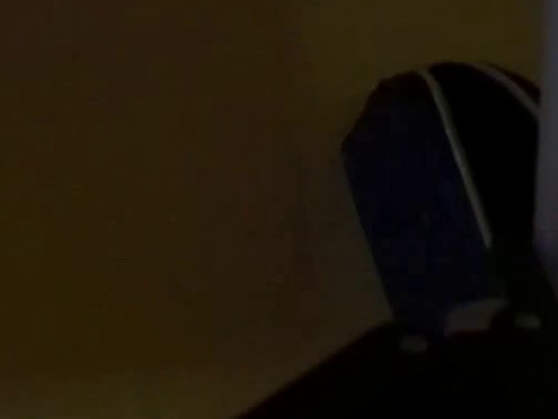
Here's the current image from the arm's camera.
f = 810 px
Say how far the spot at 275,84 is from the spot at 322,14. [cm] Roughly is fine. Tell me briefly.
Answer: From the spot at 275,84 to the spot at 322,14 it is 4 centimeters.
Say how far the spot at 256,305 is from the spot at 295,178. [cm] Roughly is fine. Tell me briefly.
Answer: From the spot at 256,305 to the spot at 295,178 it is 5 centimeters.
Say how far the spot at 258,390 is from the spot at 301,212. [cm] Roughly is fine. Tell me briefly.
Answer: From the spot at 258,390 to the spot at 301,212 it is 7 centimeters.
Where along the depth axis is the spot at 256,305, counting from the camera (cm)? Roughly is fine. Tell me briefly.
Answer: The camera sees the spot at 256,305 at a depth of 34 centimeters.
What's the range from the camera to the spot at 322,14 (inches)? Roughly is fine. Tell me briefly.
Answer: The spot at 322,14 is at a depth of 14 inches.
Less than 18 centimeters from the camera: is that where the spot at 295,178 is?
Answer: No.
